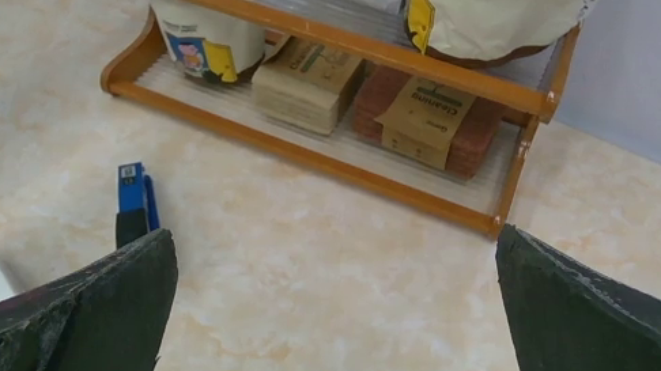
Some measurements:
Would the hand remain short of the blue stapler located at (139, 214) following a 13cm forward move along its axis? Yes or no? yes
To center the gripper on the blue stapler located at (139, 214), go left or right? left
